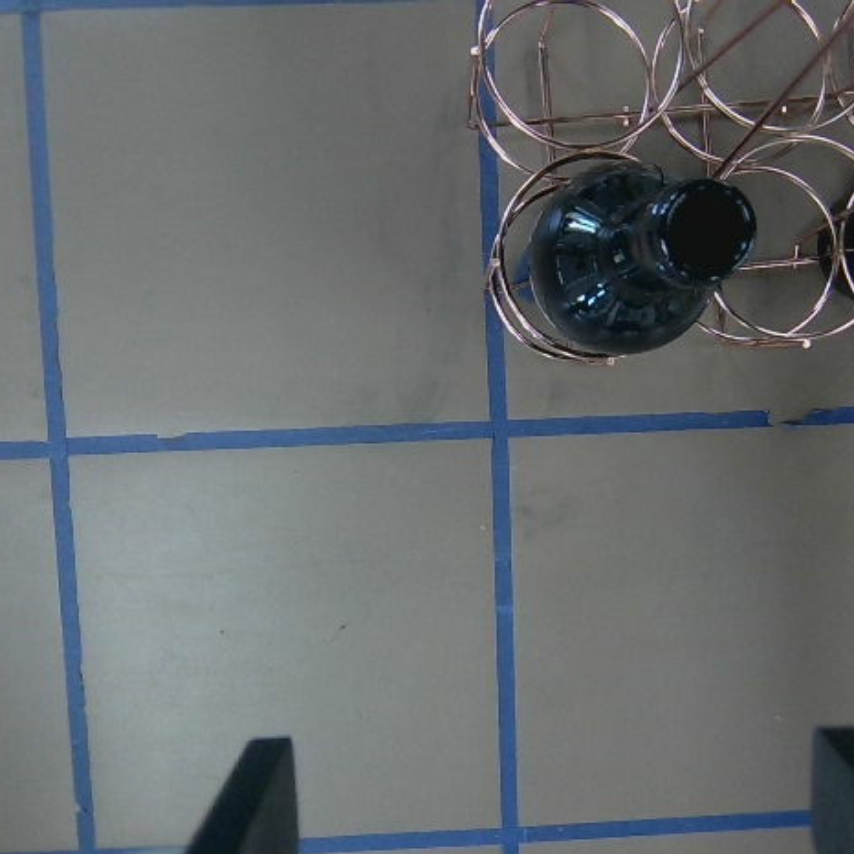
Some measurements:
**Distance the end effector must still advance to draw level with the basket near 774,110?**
Approx. 325 millimeters.

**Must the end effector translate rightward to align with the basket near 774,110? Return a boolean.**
true

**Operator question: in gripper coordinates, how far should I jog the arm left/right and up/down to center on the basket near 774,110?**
147 millimeters right, 210 millimeters up.

